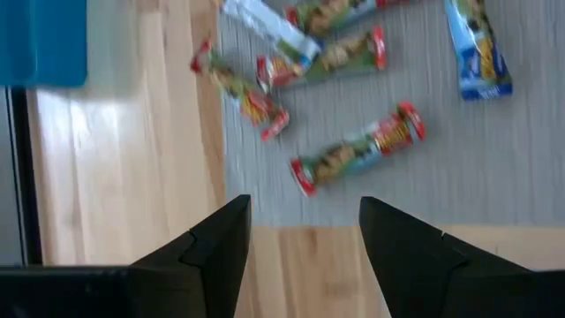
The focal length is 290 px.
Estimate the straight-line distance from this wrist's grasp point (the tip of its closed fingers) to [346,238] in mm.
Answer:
202

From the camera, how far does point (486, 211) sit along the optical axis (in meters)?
0.259

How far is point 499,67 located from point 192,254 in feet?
0.966

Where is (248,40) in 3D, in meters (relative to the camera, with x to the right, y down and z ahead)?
(-0.042, -0.142, 0.333)

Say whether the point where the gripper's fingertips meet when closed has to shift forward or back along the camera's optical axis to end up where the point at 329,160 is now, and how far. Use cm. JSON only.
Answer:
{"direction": "forward", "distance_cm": 18.3}

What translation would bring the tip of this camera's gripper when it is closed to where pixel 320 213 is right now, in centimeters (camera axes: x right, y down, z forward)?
(2.7, 3.5, 19.4)

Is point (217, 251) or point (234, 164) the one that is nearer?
point (217, 251)

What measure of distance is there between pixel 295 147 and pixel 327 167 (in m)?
0.044

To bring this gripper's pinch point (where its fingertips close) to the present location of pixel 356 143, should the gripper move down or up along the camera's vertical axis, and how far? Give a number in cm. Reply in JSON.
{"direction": "up", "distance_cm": 3.7}

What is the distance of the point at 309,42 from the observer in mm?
285

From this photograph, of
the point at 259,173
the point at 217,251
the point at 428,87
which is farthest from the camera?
the point at 259,173

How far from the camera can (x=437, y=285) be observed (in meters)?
0.062

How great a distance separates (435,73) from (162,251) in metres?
0.292

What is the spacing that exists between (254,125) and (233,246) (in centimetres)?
25.4

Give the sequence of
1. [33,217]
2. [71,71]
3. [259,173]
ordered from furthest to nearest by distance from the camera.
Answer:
[33,217]
[71,71]
[259,173]

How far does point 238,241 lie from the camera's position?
87mm

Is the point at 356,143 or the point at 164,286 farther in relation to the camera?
the point at 356,143

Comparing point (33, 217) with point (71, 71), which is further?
point (33, 217)

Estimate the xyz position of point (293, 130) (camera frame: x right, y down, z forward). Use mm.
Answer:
(10, -35, 314)

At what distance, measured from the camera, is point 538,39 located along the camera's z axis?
0.818 feet

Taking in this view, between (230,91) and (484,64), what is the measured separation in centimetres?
24.6

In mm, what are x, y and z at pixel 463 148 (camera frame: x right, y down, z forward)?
(167, -12, 266)

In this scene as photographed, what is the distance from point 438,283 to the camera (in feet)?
0.204

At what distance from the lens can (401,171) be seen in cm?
28.1

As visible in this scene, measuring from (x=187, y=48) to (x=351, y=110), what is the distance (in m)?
0.221

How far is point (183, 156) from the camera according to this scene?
1.172 feet

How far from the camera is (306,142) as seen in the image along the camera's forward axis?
1.016ft
